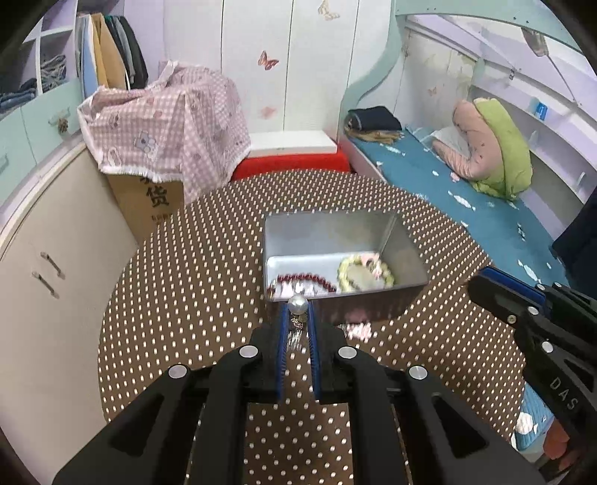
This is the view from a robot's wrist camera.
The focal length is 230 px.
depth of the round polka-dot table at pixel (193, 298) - 238 mm
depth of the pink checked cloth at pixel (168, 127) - 590 mm
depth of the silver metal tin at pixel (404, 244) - 226 mm
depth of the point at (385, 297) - 187 mm
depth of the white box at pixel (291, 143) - 1289 mm
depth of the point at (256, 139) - 1312 mm
